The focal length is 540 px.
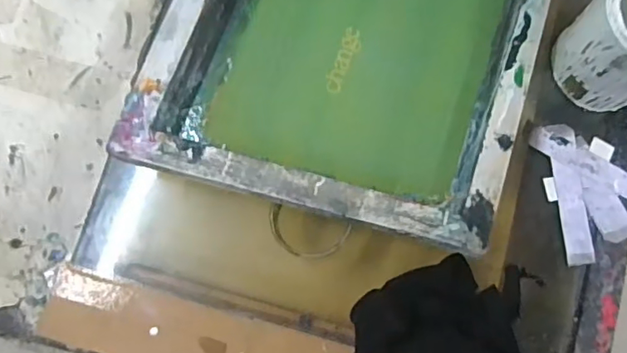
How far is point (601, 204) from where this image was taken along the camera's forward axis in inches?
22.10

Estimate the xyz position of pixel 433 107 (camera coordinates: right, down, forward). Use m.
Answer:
(0.128, -0.072, 0.561)

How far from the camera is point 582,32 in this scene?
510mm

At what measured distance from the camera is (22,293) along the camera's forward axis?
0.597m

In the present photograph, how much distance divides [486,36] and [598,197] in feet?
0.711

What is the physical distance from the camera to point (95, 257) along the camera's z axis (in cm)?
59.9

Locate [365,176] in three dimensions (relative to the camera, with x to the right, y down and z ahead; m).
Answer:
(0.056, 0.000, 0.551)

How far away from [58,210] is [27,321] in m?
0.115

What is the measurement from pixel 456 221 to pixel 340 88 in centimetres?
18.7

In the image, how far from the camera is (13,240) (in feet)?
1.986

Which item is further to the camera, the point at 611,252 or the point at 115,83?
the point at 115,83

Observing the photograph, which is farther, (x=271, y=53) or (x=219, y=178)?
(x=271, y=53)

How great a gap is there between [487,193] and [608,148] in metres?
0.185

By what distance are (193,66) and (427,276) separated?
32.2 cm

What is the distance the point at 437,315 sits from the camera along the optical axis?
54.5cm

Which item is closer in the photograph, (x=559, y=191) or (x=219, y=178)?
(x=219, y=178)

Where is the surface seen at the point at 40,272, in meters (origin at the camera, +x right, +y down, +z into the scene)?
(-0.275, 0.099, 0.600)

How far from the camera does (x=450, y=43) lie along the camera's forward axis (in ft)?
1.909

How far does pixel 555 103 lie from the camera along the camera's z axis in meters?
0.616

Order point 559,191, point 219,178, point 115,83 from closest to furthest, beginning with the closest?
point 219,178 → point 559,191 → point 115,83

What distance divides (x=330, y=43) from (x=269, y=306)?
0.285m

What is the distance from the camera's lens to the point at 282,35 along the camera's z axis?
0.590 metres

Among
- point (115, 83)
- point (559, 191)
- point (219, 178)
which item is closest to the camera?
point (219, 178)
